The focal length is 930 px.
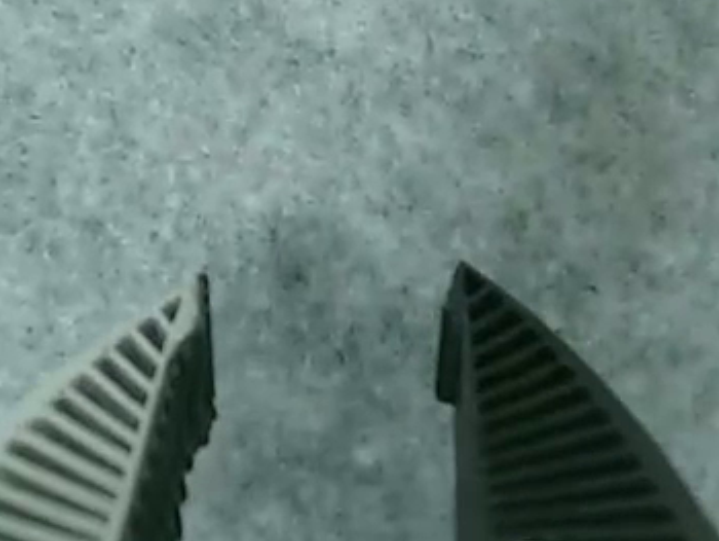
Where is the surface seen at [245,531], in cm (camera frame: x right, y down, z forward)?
(-1.9, 4.2, 15.5)

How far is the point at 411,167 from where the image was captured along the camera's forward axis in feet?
0.515

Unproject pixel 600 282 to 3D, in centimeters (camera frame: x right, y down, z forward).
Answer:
(4.2, 0.2, 16.4)

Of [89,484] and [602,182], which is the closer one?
[89,484]

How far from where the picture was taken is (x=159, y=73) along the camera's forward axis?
0.148 metres

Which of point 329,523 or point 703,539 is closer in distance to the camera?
point 703,539

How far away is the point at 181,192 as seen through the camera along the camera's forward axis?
0.150 m

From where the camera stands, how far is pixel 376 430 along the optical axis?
0.517ft

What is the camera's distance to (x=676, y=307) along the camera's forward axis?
0.167 m

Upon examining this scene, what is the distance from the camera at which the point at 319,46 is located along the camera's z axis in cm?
15.3

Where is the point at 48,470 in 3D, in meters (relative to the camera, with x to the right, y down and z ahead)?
(-0.032, 0.020, 0.095)

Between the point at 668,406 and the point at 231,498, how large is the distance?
3.04 inches

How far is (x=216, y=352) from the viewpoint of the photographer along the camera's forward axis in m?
0.152

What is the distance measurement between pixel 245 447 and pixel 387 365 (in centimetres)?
2.7

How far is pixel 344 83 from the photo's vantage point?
15.4 centimetres

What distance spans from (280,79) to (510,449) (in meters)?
0.078

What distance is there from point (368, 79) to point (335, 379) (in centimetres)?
5.1

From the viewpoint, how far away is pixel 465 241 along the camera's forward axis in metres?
0.159

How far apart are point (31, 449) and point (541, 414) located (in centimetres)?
5.4

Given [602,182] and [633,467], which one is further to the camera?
[602,182]

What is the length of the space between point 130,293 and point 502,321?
62 mm
